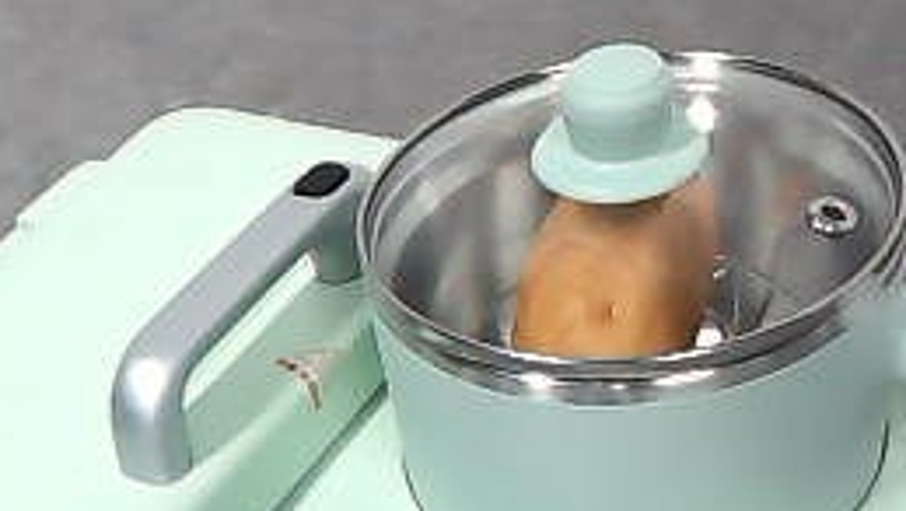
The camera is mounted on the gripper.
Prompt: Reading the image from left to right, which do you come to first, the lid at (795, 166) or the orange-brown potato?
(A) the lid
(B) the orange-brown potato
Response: (B)

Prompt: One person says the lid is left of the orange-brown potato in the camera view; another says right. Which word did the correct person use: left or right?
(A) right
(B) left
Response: (A)

